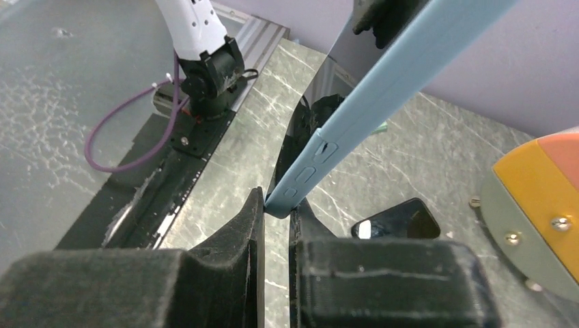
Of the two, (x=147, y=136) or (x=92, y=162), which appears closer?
(x=92, y=162)

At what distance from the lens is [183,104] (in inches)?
20.57

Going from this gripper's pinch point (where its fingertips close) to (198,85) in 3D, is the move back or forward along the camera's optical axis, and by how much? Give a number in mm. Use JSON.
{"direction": "forward", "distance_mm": 284}

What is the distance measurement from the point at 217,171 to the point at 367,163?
0.896 ft

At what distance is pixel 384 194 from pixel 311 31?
1.344ft

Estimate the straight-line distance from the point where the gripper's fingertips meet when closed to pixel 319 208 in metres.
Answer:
0.352

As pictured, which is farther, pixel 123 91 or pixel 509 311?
pixel 123 91

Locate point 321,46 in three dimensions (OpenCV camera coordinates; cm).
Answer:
(6.3, -27.6, 70.5)

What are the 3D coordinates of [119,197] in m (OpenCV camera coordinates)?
(-0.261, 0.051, 0.437)

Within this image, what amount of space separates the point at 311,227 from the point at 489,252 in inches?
21.65

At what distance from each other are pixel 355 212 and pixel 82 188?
0.425 meters

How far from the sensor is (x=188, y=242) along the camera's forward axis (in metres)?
0.429

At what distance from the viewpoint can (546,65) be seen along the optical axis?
57.1cm

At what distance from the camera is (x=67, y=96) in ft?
1.663

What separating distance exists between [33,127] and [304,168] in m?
0.562

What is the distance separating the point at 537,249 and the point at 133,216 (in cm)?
60.1

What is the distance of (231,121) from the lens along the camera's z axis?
545 mm

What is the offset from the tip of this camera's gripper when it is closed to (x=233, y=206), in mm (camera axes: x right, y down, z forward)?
(-92, 50, 319)

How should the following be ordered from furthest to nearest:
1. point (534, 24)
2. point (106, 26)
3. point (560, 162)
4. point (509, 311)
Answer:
1. point (106, 26)
2. point (534, 24)
3. point (509, 311)
4. point (560, 162)

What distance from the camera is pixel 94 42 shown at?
1.886 feet

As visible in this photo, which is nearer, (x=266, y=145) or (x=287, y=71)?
(x=266, y=145)

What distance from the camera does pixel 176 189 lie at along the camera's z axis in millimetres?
463

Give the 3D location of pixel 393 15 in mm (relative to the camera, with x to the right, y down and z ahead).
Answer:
(26, -39, 79)

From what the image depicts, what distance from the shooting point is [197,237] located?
435mm

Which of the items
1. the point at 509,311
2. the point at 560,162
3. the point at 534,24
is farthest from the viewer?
the point at 534,24

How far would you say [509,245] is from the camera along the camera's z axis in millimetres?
477

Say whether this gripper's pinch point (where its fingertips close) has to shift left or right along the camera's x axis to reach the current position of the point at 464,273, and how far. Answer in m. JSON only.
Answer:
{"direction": "right", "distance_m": 0.024}
